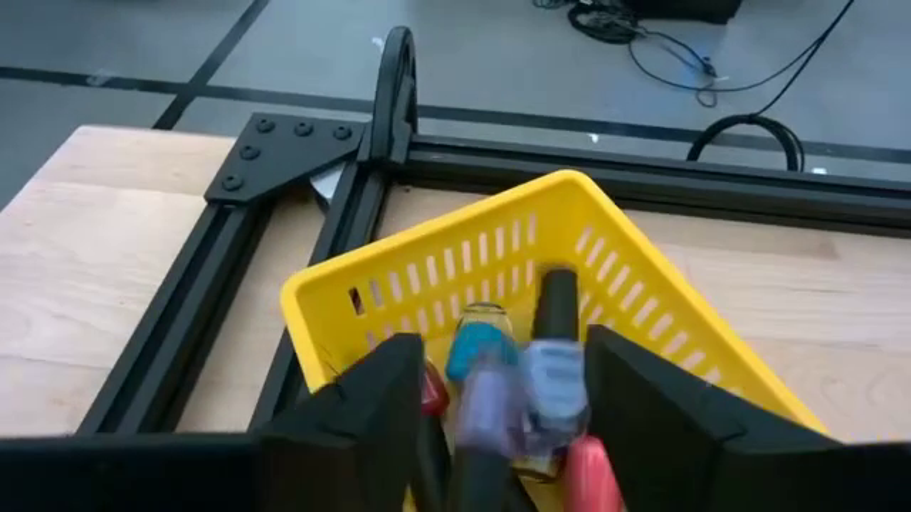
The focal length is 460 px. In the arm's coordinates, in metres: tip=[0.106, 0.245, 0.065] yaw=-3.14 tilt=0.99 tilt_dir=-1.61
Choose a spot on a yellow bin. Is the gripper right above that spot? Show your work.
Yellow bin: at (427, 273)
Where the gripper would land: (482, 405)
Offset right in the picture ≈ -0.020 m
Offset up in the picture ≈ 0.043 m
Picture right, in the arm's axes = (cos(yaw), sin(yaw)) = (cos(-3.14), sin(-3.14)) = (-1.000, -0.002)
Picture up, in the arm's axes = (-sin(yaw), cos(yaw)) = (0.002, -1.000)
Move = offset right × picture right + offset up × picture up = -0.020 × (-1.000, -0.002) + 0.043 × (0.002, -1.000) = (0.020, -0.043) m
New position = tip + move = (0.106, 0.245) + (0.020, -0.043) = (0.126, 0.202) m
Distance to move = √(0.020² + (-0.043)²) = 0.047 m
Lined up (within 0.02 m)? 0.047 ≥ 0.02, so no
